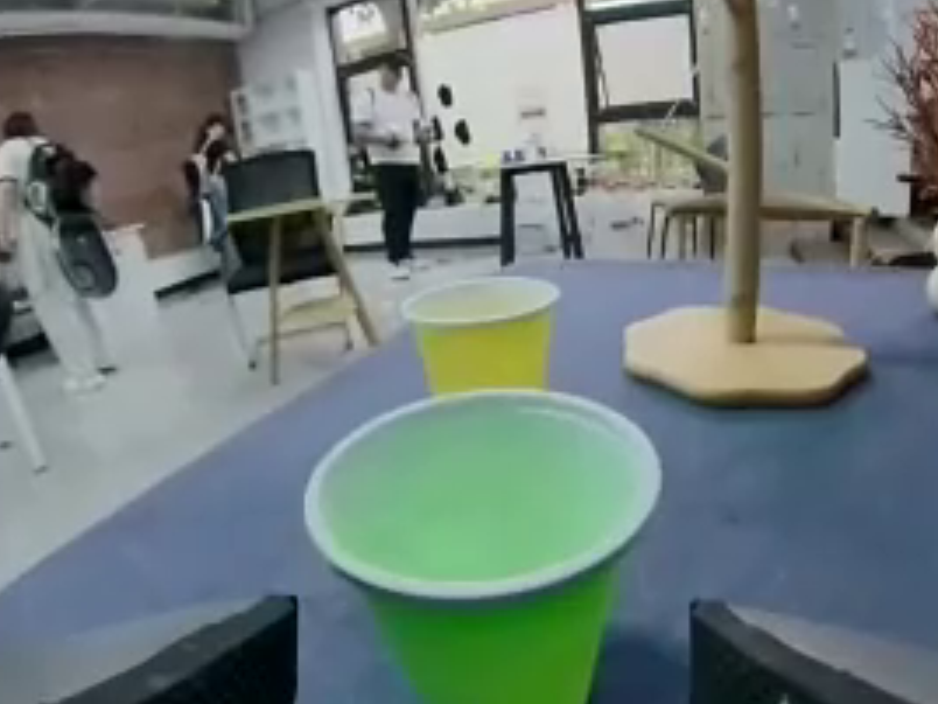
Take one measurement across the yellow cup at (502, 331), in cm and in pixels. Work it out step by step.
Real size ≈ 5.9 cm
Edges: (416, 338), (552, 328)
Size in pixels = √((552 - 416)² + (338 - 328)²) = 136 px
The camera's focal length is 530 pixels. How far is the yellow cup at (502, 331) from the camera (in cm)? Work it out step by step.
Distance = focal length × real size / size in pixels = 530 × 5.9 / 136 = 23.0 cm
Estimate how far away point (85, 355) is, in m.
2.472
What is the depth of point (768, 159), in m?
3.113
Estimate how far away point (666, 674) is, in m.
0.131
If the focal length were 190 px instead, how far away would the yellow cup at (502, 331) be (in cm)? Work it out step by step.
Distance = focal length × real size / size in pixels = 190 × 5.9 / 136 = 8.2 cm
